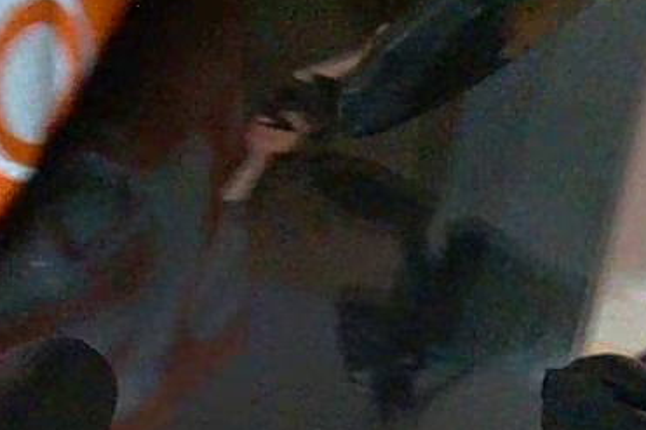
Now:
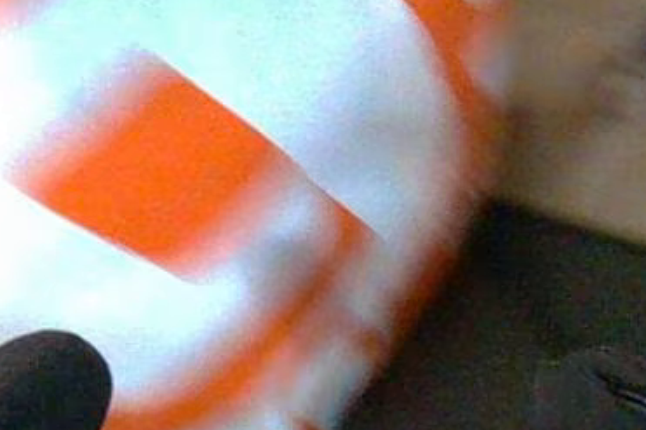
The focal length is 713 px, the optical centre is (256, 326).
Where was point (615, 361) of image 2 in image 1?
on the gripper
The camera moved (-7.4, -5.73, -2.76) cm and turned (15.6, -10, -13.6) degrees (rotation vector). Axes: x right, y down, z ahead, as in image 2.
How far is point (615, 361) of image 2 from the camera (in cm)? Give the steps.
Same point in image 1: it moves with the camera, so can't triangulate
Depth by eye: about 9.1 cm
